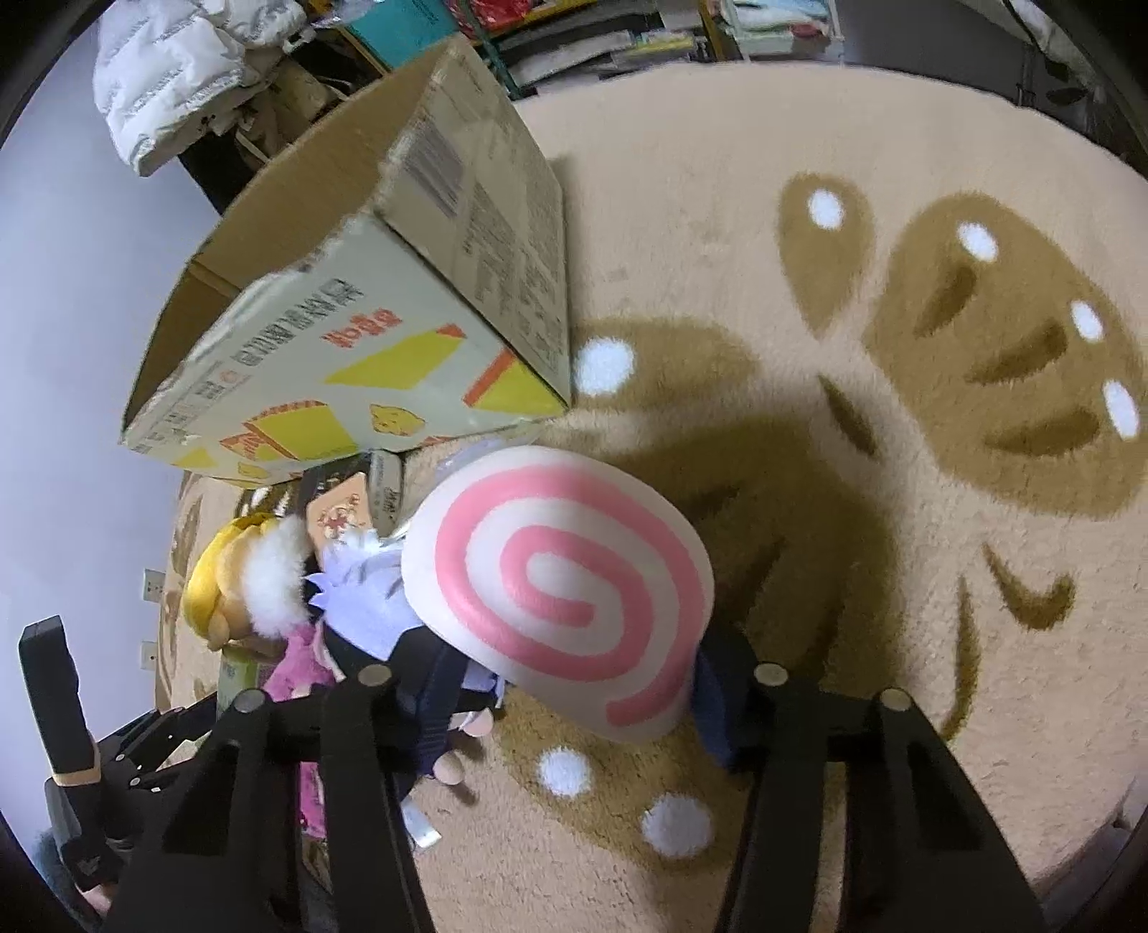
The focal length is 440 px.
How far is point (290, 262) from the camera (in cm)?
22.7
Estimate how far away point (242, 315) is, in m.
0.09
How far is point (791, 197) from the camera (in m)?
0.16
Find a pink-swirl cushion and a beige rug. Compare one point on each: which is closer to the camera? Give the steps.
Pink-swirl cushion: pixel (560, 582), depth ~ 9.1 cm
Beige rug: pixel (717, 214), depth ~ 17.0 cm
Depths: 9.1 < 17.0
Closer to the camera: pink-swirl cushion
